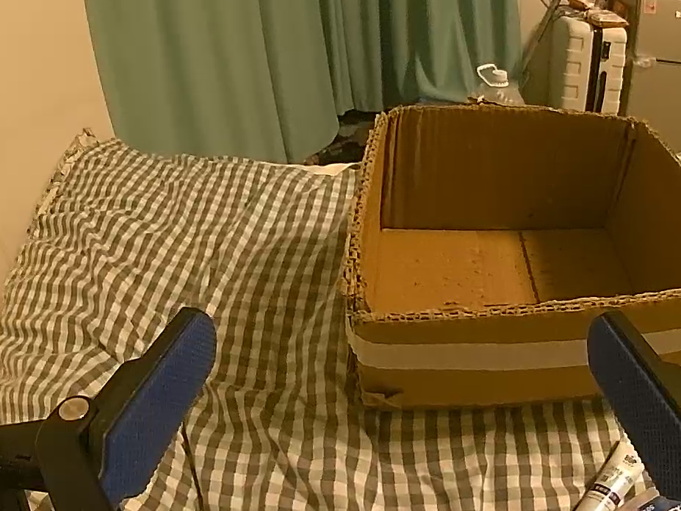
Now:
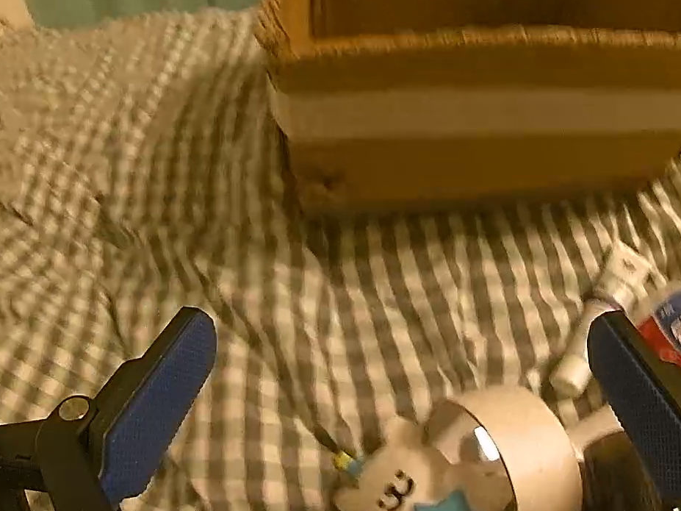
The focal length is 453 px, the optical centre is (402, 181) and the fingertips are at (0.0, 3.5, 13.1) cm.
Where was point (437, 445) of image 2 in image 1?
out of view
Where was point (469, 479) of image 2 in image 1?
out of view
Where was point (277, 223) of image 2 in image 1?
[339, 406]
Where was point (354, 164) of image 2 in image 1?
[409, 384]
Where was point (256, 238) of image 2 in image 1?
[321, 416]
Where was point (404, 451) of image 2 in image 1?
out of view
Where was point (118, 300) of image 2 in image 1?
[194, 443]
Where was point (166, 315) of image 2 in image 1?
[238, 465]
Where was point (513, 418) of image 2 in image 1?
out of view
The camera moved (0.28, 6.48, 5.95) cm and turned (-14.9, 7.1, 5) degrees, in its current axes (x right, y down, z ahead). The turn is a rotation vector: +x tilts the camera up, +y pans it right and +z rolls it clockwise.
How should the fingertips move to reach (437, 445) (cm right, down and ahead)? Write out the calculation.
Match in image 1: out of view, so can't triangulate
Depth by eye ≈ 15.8 cm
Right of the camera ≈ 1.4 cm
Down from the camera ≈ 10.5 cm
Offset = (right, down, depth) - fingertips = (1.4, 10.5, 15.8) - (0.0, 3.5, 13.1) = (1.4, 7.0, 2.7) cm
If I closed now, would that point be between the fingertips? no
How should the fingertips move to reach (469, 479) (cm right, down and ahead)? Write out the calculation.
Match in image 1: out of view, so can't triangulate
Depth by eye ≈ 14.2 cm
Right of the camera ≈ 2.5 cm
Down from the camera ≈ 11.2 cm
Offset = (right, down, depth) - fingertips = (2.5, 11.2, 14.2) - (0.0, 3.5, 13.1) = (2.5, 7.7, 1.1) cm
If I closed now, would that point be between the fingertips? no
